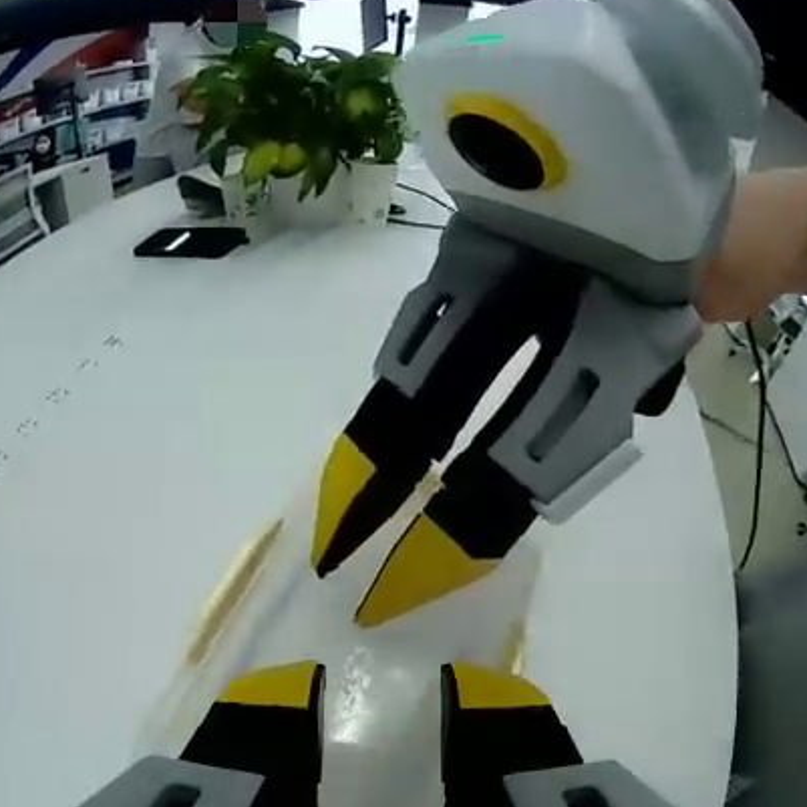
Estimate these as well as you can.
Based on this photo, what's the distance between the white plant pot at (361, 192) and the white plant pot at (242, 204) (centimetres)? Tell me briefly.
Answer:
~19.3 centimetres
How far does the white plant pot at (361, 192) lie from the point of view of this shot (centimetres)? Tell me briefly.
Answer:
Maybe 50.6 centimetres.
